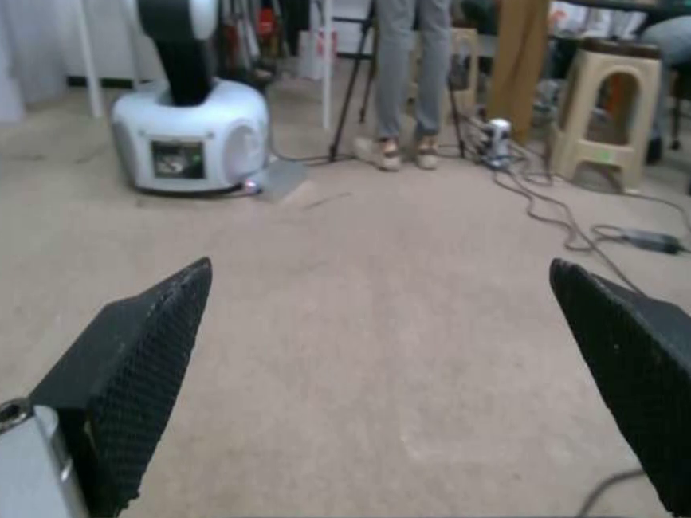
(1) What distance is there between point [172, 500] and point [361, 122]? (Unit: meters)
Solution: 1.51
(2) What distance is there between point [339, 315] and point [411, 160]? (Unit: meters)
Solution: 0.87
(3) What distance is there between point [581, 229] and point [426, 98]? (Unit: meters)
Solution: 0.66
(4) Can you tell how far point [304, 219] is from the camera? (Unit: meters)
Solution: 1.17
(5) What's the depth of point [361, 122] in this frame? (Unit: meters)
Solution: 1.84
